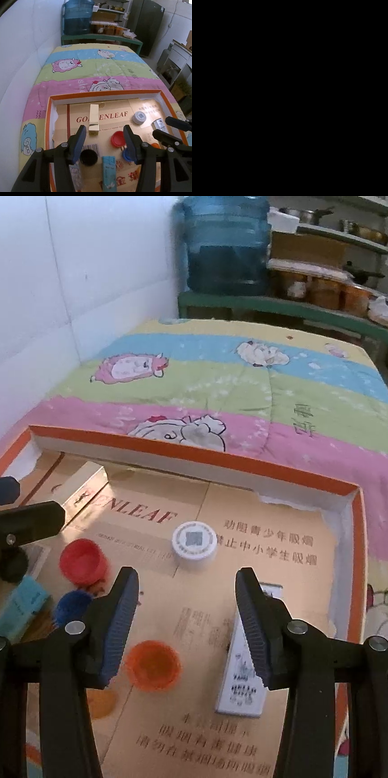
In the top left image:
> Please work out how wide the gold rectangular box at (x=94, y=118) is.
It measures about 1.8 cm.
> What's nearer the camera in this picture, the blue cap at (x=126, y=154) or the orange-rimmed shallow box at (x=103, y=93)?
The nearer one is the blue cap.
> How much distance separates the camera from the teal box at (x=109, y=171)?
That's 11.6 cm.
> How far is the teal box at (x=109, y=171) from the red cap at (x=118, y=138)?
Close to 6.3 cm.
> Can you measure the gold rectangular box at (x=94, y=118) to the orange-rimmed shallow box at (x=103, y=93)?
roughly 6.1 cm
